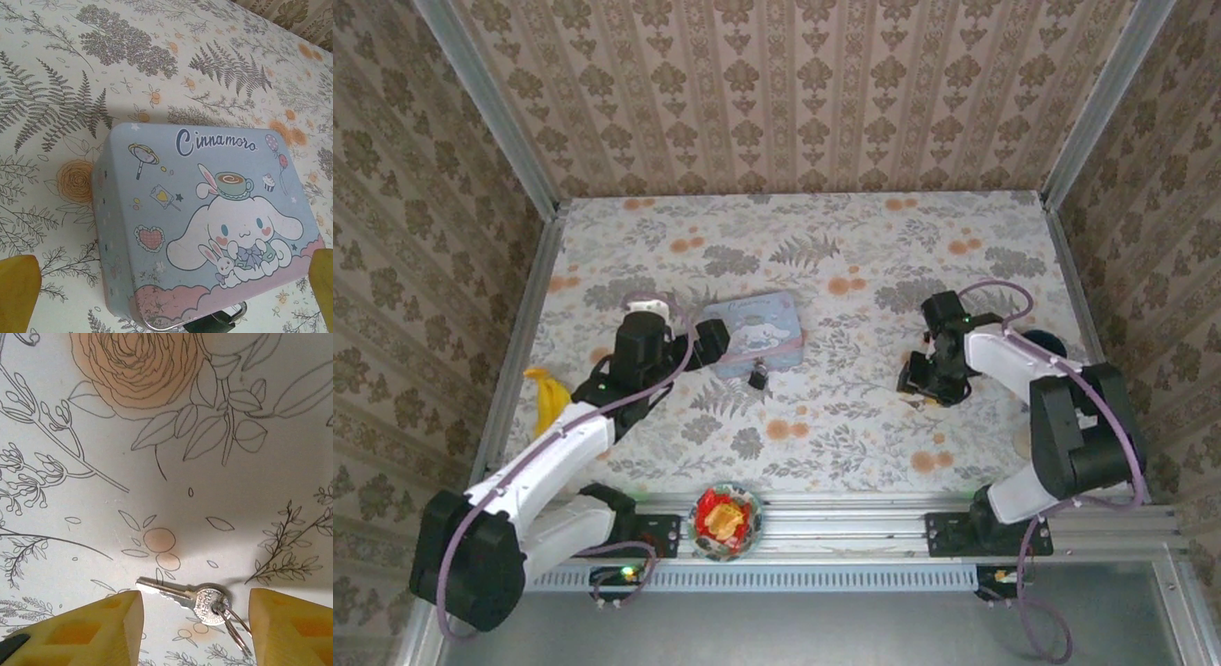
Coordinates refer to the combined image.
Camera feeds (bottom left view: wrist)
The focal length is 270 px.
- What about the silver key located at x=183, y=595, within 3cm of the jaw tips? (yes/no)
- yes
